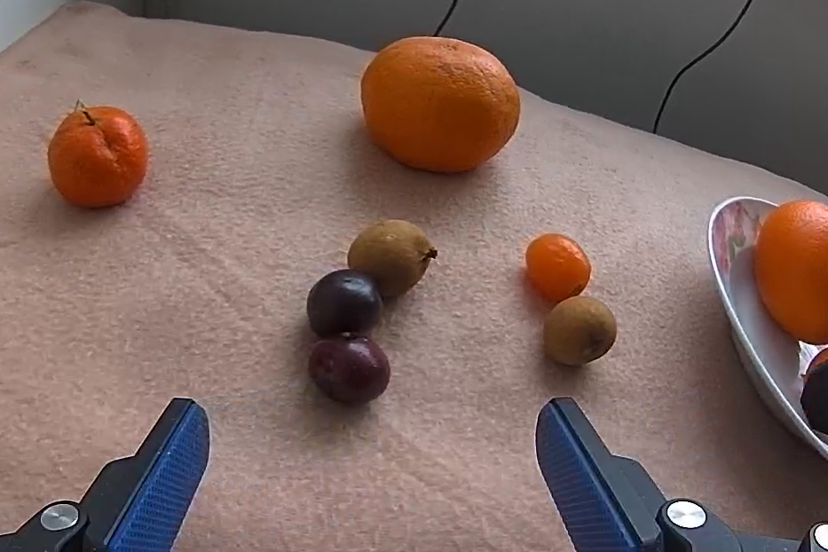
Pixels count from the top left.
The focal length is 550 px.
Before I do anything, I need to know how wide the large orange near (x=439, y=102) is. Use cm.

7.0 cm.

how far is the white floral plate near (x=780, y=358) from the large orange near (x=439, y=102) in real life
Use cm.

20.5 cm.

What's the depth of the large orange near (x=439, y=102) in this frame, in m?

0.218 m.

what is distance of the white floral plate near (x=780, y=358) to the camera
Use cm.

20.9 cm.

